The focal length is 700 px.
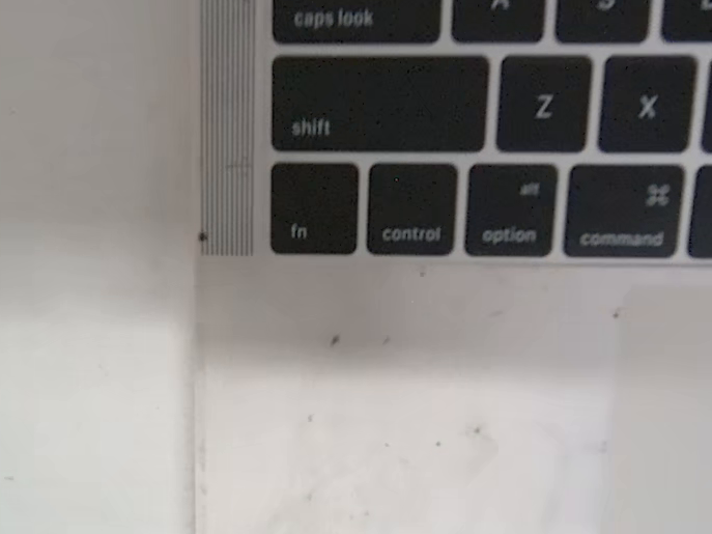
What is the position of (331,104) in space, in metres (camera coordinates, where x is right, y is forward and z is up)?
(-0.006, 0.136, 0.029)

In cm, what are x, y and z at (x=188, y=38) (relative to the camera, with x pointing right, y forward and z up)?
(-3.4, 13.7, 4.2)

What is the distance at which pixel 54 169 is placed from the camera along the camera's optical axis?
0.138m

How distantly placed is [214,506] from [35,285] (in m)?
0.059

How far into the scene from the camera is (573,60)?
0.139 metres

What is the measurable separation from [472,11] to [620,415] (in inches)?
3.14

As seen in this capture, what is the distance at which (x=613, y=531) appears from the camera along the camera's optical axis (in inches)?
5.99

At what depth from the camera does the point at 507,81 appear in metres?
0.138

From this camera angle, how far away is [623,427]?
14.9 centimetres

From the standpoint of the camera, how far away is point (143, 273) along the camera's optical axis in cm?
14.2

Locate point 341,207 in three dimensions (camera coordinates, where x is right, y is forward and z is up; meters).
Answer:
(-0.004, 0.138, 0.011)

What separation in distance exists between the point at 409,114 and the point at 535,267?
37 millimetres

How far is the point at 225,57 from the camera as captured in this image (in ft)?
0.436

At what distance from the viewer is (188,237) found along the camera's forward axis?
0.141 m

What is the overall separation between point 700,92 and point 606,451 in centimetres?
6.7

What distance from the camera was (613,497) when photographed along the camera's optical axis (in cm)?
15.1

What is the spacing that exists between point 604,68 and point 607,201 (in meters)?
0.023
